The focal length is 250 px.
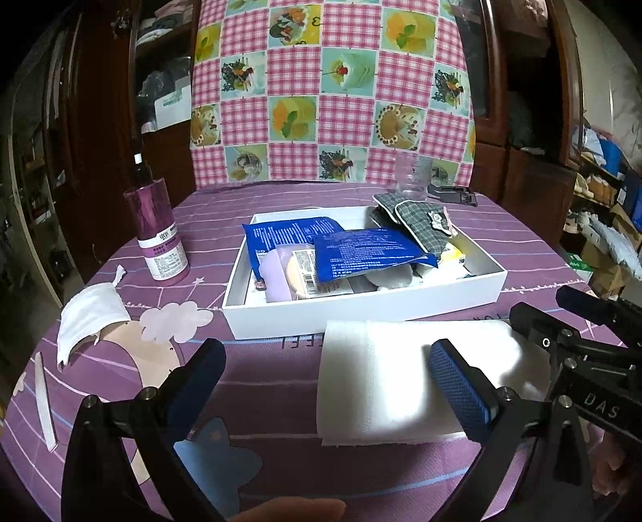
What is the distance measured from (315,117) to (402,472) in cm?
62.3

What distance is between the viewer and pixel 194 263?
317 mm

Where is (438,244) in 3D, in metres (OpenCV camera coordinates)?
(0.116, -0.026, 0.234)

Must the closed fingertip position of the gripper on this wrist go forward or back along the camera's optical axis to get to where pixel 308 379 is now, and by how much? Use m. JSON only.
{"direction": "forward", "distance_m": 0.040}

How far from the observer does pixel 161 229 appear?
0.788 feet

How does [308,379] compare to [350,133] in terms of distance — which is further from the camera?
[350,133]

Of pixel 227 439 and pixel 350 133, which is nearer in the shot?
pixel 227 439

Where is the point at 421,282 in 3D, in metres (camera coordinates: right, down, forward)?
(0.106, 0.014, 0.259)

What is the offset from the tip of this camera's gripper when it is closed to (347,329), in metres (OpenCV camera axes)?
(0.012, -0.002, 0.003)

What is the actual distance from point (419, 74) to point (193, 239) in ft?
1.903

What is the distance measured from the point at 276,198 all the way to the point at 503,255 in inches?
18.50

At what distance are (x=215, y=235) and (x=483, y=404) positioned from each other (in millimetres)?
422

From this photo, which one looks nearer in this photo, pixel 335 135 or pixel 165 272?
pixel 165 272

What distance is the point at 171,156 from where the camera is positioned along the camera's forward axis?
0.582 m

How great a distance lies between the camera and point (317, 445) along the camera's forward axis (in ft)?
0.416

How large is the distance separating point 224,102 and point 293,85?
0.181 m

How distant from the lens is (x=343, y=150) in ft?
1.822

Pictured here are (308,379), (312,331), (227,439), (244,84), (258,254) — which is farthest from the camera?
(244,84)

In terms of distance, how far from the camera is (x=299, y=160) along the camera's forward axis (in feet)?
1.902

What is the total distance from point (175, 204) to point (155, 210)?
1.780 feet

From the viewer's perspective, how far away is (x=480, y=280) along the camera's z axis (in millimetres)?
200

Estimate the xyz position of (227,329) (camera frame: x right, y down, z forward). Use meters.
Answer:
(-0.094, 0.056, 0.214)

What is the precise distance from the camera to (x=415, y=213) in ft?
0.872

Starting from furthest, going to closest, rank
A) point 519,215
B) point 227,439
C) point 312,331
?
point 519,215
point 312,331
point 227,439

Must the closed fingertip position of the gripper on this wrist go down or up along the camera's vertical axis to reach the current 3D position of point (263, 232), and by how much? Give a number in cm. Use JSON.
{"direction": "up", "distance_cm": 8.1}

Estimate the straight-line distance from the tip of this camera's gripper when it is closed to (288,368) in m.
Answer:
0.071

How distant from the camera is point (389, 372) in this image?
0.110 meters
